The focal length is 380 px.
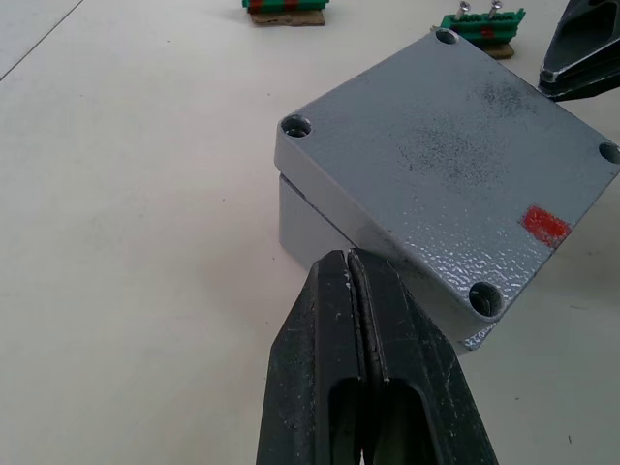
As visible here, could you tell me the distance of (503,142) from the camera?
10.9 centimetres

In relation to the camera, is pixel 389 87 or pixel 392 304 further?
pixel 389 87

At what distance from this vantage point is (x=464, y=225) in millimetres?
92

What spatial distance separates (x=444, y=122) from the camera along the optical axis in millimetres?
109

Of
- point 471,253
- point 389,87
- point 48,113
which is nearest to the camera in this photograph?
point 471,253

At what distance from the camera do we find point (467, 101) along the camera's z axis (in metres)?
0.12

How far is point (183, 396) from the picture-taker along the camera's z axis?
121 mm

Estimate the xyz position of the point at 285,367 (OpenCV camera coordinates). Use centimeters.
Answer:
(-0.4, 2.2, 6.1)

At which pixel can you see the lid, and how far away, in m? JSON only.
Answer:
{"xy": [456, 155], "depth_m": 0.104}

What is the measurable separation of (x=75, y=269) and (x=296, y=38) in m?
0.17

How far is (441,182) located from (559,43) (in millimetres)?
71

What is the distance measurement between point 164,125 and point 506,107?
141 millimetres

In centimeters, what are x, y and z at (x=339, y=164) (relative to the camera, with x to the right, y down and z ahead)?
(0.7, -1.7, 9.6)

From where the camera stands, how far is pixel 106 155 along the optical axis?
0.17 metres

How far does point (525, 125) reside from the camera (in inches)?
4.48

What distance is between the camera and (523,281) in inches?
3.42

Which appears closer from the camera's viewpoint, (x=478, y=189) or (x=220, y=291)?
(x=478, y=189)

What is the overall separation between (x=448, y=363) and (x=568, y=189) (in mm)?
71
